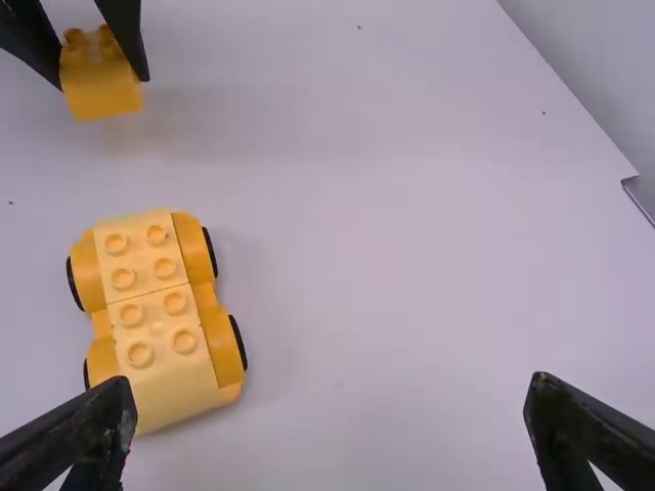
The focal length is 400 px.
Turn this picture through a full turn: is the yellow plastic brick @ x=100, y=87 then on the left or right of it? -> Left
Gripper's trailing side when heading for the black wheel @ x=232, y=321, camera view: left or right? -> Right
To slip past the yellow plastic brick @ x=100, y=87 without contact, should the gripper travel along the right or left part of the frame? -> Right
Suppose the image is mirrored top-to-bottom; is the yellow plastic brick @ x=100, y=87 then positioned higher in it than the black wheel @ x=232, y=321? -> No
